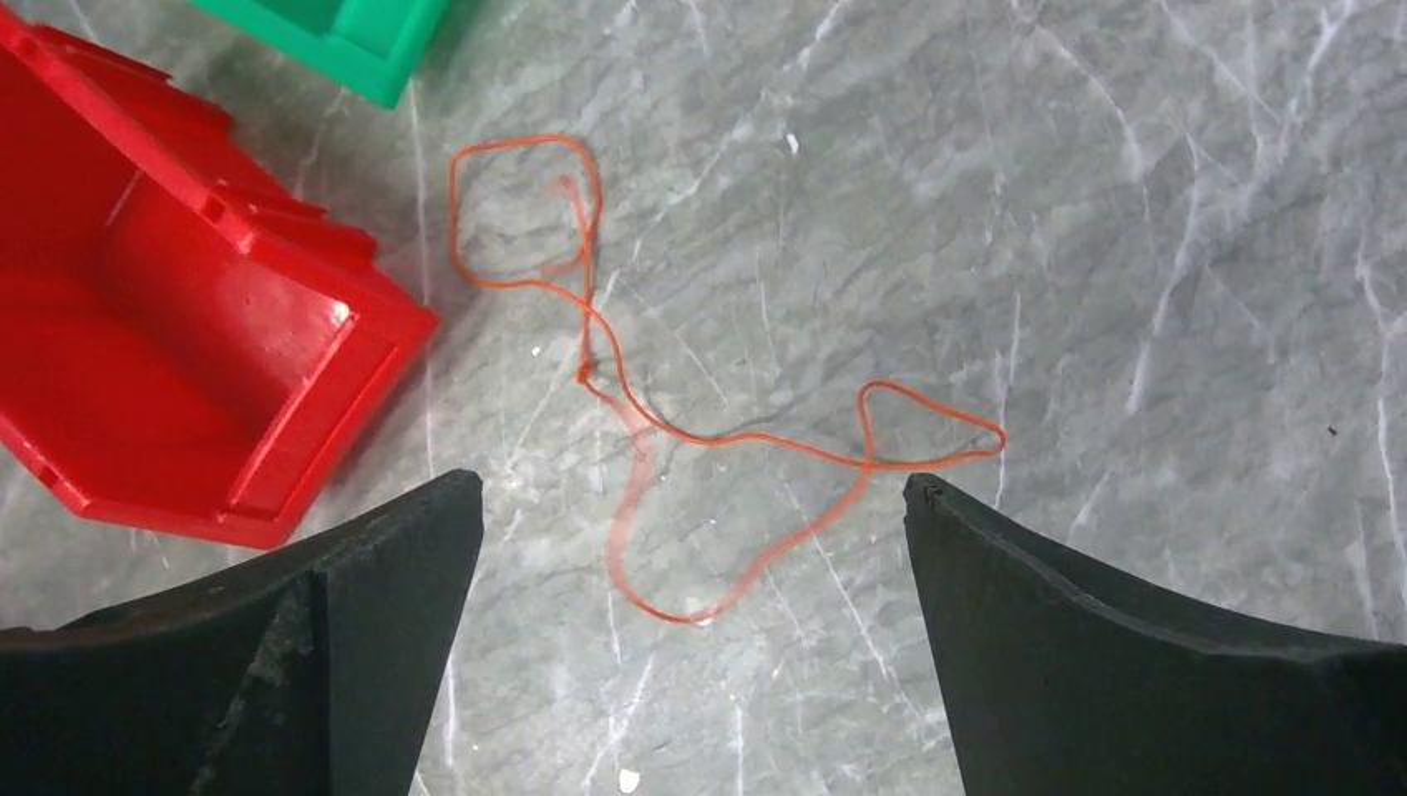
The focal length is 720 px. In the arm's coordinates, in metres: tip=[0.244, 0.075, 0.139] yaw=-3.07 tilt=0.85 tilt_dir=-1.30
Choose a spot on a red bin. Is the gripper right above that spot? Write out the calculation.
Red bin: at (213, 339)
Where the gripper would land: (775, 428)
Offset right in the image ≈ -0.250 m
Offset up in the image ≈ 0.036 m
Image right, in the arm's axes = (cos(yaw), sin(yaw)) = (cos(-3.07), sin(-3.07)) = (-0.997, -0.072)
Image up, in the arm's axes = (-sin(yaw), cos(yaw)) = (0.072, -0.997)
Move = offset right × image right + offset up × image up = -0.250 × (-0.997, -0.072) + 0.036 × (0.072, -0.997) = (0.252, -0.018) m
Target = tip + move = (0.244, 0.075) + (0.252, -0.018) = (0.496, 0.057) m
Length of the move = √(0.252² + (-0.018)²) = 0.253 m
Lined up (within 0.02 m)? 0.253 ≥ 0.02, so no
